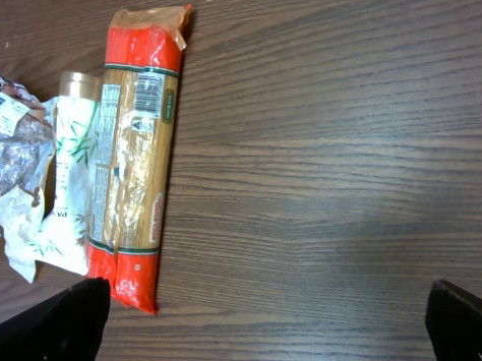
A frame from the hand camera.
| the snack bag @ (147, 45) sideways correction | left by 0.117m |
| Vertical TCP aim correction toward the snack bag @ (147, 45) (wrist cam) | up |
